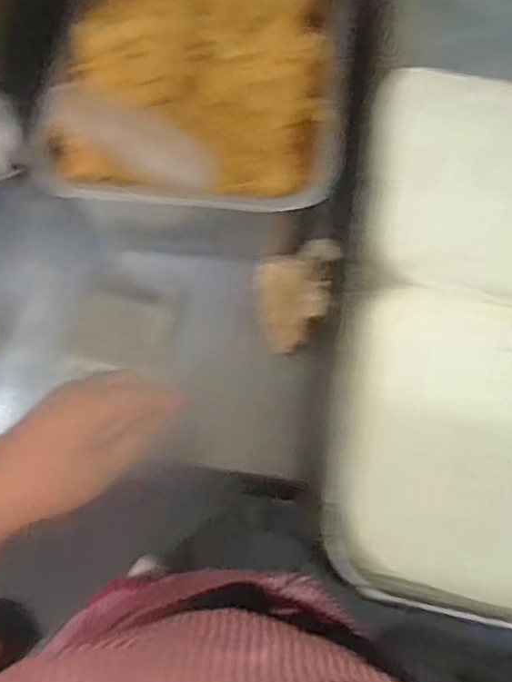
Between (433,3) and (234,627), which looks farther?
(433,3)

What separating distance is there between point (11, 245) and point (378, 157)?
1.641 ft

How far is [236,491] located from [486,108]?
1.435 feet

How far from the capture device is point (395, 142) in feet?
1.544

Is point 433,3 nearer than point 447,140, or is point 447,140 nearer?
point 447,140

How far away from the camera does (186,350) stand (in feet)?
1.981

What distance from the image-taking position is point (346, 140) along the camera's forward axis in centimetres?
49.4

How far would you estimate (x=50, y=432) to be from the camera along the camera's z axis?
35.6 centimetres

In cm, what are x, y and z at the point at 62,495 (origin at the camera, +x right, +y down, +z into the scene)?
(-11.8, 9.3, 35.2)

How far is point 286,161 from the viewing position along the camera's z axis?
50.3 centimetres

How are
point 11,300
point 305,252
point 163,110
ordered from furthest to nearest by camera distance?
point 11,300 → point 305,252 → point 163,110

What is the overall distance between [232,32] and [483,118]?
24.9 cm

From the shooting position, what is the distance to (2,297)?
2.496 feet

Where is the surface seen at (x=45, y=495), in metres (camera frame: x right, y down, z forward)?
(-0.127, 0.092, 0.348)

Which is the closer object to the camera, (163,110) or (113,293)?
(163,110)

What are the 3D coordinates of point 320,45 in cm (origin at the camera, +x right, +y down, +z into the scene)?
(6.3, -28.9, 54.8)

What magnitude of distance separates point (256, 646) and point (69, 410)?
0.556 feet

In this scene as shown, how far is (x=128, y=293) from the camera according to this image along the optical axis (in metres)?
0.597

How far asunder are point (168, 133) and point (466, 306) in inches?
11.76

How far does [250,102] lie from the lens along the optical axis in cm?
54.2

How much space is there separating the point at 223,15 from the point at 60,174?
9.10 inches

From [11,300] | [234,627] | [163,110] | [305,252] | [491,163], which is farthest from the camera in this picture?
[11,300]

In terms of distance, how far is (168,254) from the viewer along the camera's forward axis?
23.17 inches
